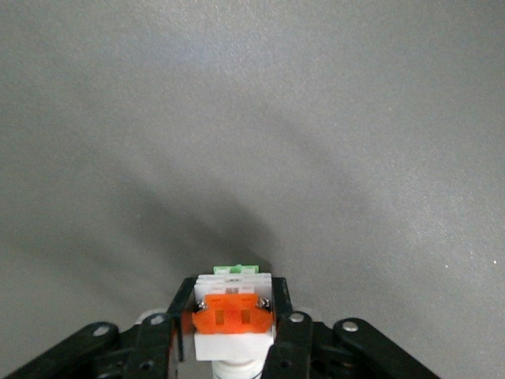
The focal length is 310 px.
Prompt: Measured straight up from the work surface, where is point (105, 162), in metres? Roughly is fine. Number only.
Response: 0.00

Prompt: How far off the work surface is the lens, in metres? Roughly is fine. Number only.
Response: 0.15

